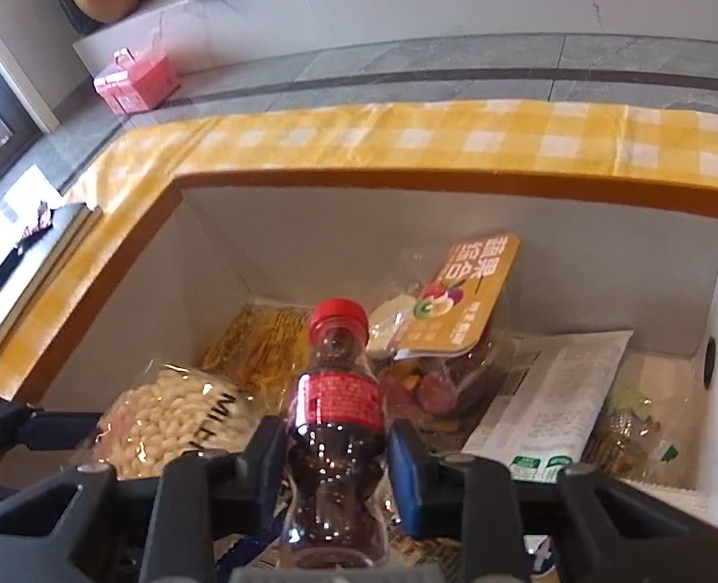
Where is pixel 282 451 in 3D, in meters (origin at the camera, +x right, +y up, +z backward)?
(-0.017, -0.037, -0.123)

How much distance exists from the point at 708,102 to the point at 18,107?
2.67 m

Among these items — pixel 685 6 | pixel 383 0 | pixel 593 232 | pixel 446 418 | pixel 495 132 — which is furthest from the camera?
pixel 383 0

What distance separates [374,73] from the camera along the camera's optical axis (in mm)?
1424

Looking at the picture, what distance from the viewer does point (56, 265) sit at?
0.51 m

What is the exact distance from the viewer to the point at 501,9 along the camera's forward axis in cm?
128.5

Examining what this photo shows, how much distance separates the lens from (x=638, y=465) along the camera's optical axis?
0.20m

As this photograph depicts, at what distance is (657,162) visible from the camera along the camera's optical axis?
34.8 centimetres

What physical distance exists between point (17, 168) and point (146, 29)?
36.15 inches

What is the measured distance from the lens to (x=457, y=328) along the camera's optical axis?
0.20 meters

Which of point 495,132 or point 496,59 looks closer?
point 495,132

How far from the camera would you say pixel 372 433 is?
0.13 m

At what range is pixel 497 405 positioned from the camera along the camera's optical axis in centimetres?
23.2

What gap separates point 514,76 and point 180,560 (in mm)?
1327

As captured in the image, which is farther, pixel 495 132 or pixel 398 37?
pixel 398 37

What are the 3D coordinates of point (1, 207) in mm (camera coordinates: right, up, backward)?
(-1455, 349, -1901)

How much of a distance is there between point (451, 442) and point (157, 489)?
0.17 m

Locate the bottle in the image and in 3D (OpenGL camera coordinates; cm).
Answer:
[338, 394], at (-0.5, -2.6, -13.6)
